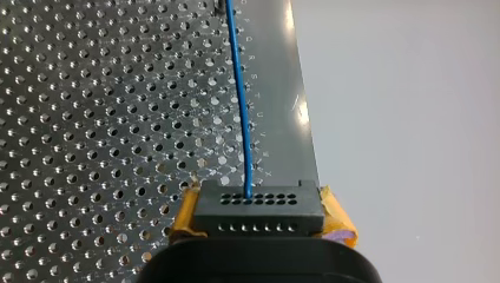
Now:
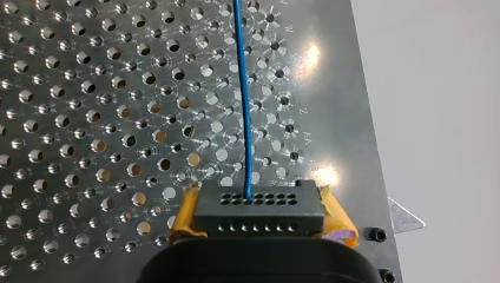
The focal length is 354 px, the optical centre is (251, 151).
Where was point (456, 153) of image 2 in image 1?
[395, 247]
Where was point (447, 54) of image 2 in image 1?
[388, 170]
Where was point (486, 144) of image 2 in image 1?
[419, 240]
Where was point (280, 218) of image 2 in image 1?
on the gripper
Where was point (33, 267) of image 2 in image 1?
out of view
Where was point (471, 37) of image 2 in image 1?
[407, 156]
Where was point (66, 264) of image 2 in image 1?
out of view
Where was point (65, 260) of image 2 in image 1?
out of view
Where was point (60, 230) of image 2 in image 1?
out of view
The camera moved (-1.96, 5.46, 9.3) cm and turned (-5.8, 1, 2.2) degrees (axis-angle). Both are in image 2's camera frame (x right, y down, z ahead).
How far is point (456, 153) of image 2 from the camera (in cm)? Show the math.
Same point in image 1: (395, 247)
Lens distortion: small
Corrected for the turn = (395, 247) rotated by (5.8, -1, -2.2) degrees = (388, 204)
Parallax in x = 388 - 456 = -68 px
Pixels from centre = 388 - 251 = 137 px
Depth = (focal length * move right - pixels from centre * move ahead) / parallax = (354 * (-1.96) - 137 * 9.3) / (-68) = (-693.84 - 1274.1) / (-68) = -1967.94 / (-68) = 28.9 cm
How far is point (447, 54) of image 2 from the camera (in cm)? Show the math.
Same point in image 1: (388, 170)
Lens distortion: small
Corrected for the turn = (388, 170) rotated by (5.8, -1, -2.2) degrees = (381, 129)
Parallax in y = 129 - 54 = 75 px
Pixels from centre = 129 - 151 = -22 px
Depth = (focal length * move down - pixels from centre * move ahead) / parallax = (354 * 5.46 - (-22) * 9.3) / 75 = (1932.84 - (-204.6)) / 75 = 2137.44 / 75 = 28.5 cm
